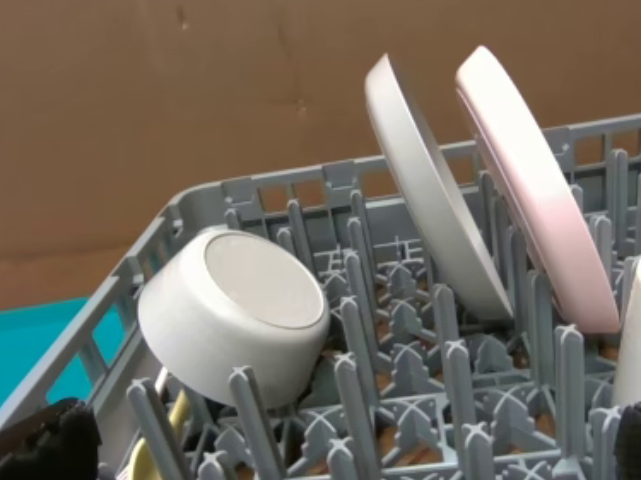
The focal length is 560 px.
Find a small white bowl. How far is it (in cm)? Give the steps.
Position in the image: (233, 311)
Opposite edges: (153, 277), (315, 358)
Apparent span = √((315 − 153)² + (358 − 277)²) = 181 px
True span ≈ 10.4 cm
Depth = focal length × true span / apparent span = 560 × 10.4 / 181 = 32.2 cm
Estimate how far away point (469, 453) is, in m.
0.214
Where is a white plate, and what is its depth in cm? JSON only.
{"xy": [426, 187], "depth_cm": 27.5}
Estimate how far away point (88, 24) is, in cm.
58.4
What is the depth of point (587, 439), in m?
0.278
